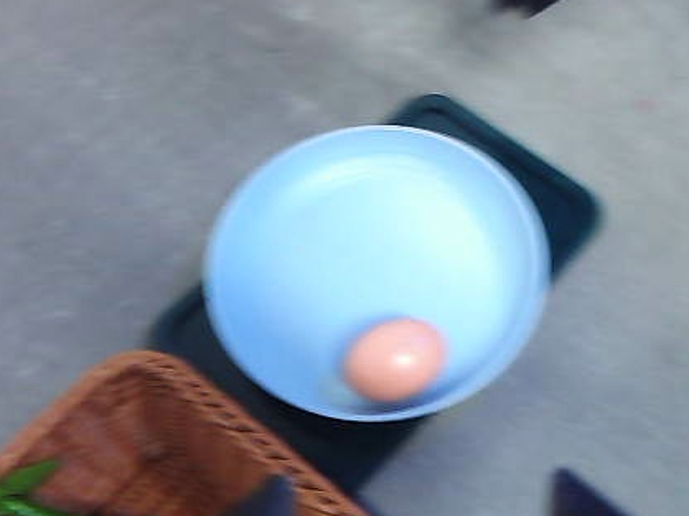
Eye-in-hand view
From where this photo was taken, how far away is the egg at x=396, y=358 in millimetres? Leave out the unit.
409

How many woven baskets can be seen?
There is one woven basket.

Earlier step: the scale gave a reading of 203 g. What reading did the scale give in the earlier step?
The scale gave a reading of 203 g.

From the camera, how far is point x=548, y=495 in millimetres? Leave out the unit.
400

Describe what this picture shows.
A light blue round dish holding a brownish-pink egg sits on a dark flat base on a grey surface, with a brown woven basket containing something green at the lower left.

the depth at the basket at x=195, y=444 in millimetres? Leave out the unit.
404

Judging from the image, how far is the egg at x=396, y=358 from point x=203, y=480 in millimetres? Leave out the unit.
125

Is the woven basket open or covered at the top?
The basket is open at the top.

